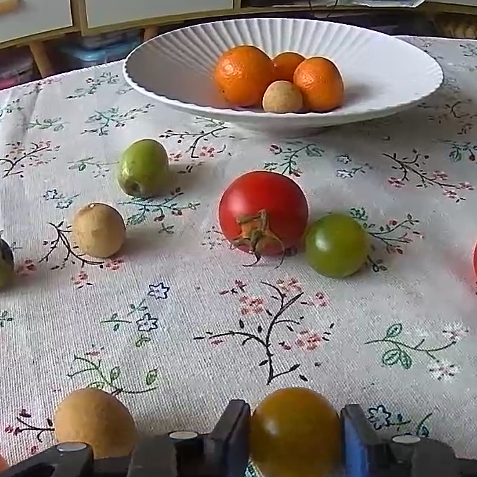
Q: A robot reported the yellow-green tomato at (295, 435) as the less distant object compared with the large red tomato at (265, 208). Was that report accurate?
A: Yes.
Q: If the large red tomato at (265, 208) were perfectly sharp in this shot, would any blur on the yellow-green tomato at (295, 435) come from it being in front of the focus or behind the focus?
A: In front of the focus.
